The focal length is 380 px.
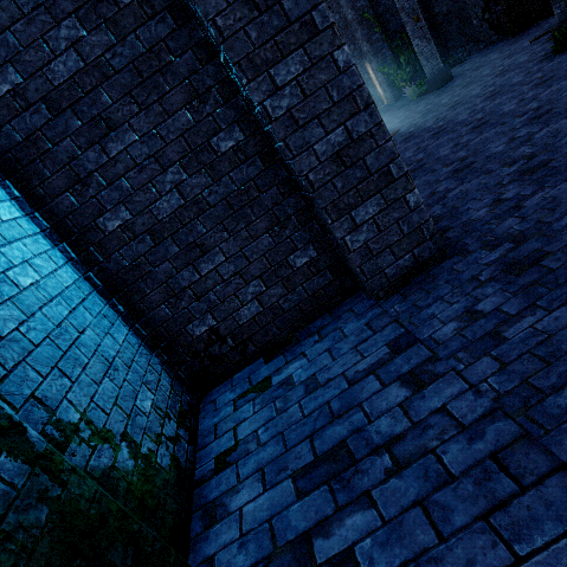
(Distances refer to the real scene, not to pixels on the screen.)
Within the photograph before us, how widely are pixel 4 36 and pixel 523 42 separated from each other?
14.5 metres

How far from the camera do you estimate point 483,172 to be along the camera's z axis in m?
5.66

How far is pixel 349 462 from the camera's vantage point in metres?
2.80

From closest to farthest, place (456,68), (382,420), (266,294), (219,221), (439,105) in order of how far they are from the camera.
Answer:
(382,420), (219,221), (266,294), (439,105), (456,68)

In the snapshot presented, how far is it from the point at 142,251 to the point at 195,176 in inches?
40.3

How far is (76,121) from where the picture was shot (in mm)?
3777

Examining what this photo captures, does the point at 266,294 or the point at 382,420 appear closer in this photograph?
the point at 382,420

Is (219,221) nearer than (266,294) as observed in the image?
Yes

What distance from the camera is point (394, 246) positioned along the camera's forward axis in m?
4.17

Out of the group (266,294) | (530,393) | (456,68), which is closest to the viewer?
(530,393)

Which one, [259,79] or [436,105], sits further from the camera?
[436,105]

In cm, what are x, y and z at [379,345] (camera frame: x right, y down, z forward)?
(94, 60, 372)

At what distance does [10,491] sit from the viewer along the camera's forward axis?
167 centimetres

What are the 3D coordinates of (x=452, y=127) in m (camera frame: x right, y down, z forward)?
(3.86, -3.56, 8.70)

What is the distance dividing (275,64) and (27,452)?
347 centimetres

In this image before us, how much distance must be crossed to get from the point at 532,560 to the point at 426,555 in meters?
0.49

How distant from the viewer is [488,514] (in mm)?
2024

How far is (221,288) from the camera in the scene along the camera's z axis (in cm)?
451

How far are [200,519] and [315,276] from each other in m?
2.78

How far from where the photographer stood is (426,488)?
7.55 ft

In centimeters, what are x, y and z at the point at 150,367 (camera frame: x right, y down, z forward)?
(-148, 94, 419)

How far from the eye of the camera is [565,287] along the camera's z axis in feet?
9.74

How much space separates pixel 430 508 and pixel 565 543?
0.65 metres
